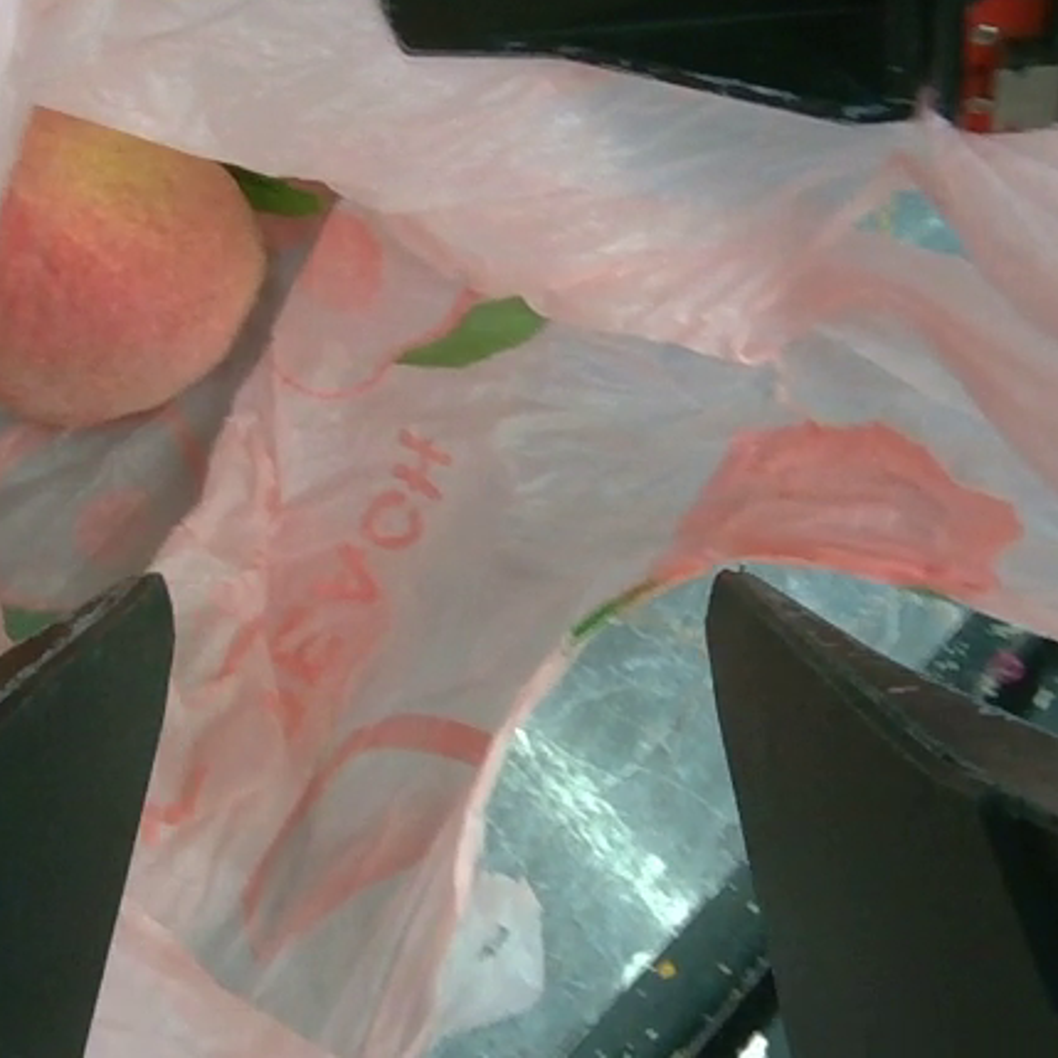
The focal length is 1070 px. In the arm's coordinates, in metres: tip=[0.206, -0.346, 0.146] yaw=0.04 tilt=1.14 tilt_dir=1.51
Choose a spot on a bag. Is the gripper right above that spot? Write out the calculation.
Bag: pixel (615, 368)
Going straight down, the gripper lands at: (342, 658)
Gap right in the image ≈ 0.056 m
Gap up in the image ≈ 0.062 m
Image right, in the arm's axes = (cos(yaw), sin(yaw)) = (cos(0.04), sin(0.04)) = (0.999, 0.040)
Image up, in the arm's axes = (-sin(yaw), cos(yaw)) = (-0.040, 0.999)
Move = gap right × image right + gap up × image up = 0.056 × (0.999, 0.040) + 0.062 × (-0.040, 0.999) = (0.053, 0.064) m
Goal = tip + move = (0.206, -0.346) + (0.053, 0.064) = (0.259, -0.282) m
Distance to move = √(0.053² + 0.064²) = 0.083 m
Lined up (within 0.02 m)? 0.083 ≥ 0.02, so no
